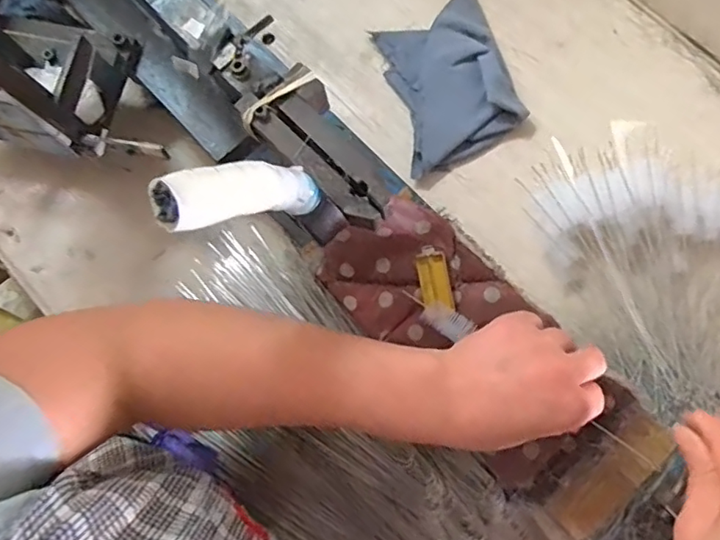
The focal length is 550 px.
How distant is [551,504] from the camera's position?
392mm

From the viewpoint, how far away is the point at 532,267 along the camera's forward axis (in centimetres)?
48.2

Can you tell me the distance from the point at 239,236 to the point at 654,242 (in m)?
0.362

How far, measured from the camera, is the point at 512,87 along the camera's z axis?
50.7 cm

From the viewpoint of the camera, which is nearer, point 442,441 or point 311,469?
point 442,441

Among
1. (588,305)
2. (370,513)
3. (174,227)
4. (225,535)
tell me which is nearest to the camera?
(174,227)

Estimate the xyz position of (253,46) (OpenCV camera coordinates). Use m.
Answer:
(-0.085, -0.182, 0.457)

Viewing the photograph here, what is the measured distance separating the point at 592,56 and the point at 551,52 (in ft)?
0.134

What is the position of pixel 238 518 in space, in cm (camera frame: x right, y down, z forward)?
(-6.6, 13.7, 31.9)

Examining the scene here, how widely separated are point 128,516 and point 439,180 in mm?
357

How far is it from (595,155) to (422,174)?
0.493 feet

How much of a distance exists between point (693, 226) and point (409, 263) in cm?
25.0

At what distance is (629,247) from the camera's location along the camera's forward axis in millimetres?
448

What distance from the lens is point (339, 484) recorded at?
432 mm

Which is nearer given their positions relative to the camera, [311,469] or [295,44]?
[311,469]

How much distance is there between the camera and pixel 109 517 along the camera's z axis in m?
0.258

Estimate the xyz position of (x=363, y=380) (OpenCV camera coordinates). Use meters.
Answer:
(0.003, 0.062, 0.315)

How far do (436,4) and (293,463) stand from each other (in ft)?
1.455

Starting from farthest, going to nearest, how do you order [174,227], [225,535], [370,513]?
1. [370,513]
2. [225,535]
3. [174,227]

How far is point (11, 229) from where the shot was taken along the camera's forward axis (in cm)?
53.2

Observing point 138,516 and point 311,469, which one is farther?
point 311,469

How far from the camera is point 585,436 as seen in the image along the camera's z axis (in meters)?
0.386

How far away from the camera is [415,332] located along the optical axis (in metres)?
0.415
